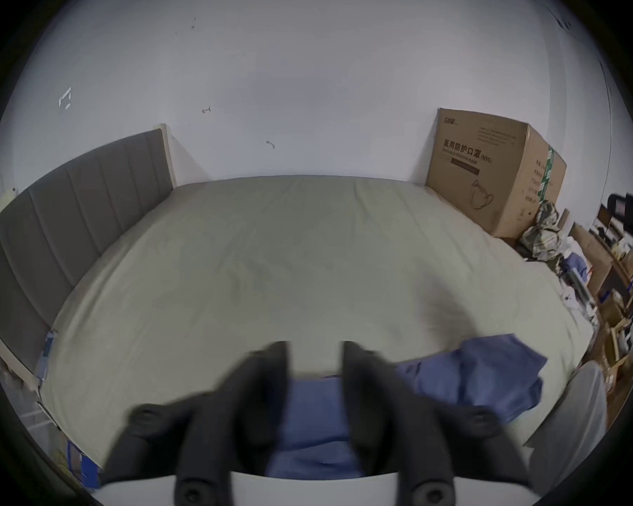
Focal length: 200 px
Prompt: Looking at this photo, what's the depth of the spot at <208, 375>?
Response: 218 mm

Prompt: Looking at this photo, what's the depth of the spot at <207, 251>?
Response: 443 mm

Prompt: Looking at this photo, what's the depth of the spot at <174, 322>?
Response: 279 mm

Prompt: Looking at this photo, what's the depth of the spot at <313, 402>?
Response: 201 mm

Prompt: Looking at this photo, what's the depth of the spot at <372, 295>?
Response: 357 mm

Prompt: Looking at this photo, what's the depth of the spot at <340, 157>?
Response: 973 mm

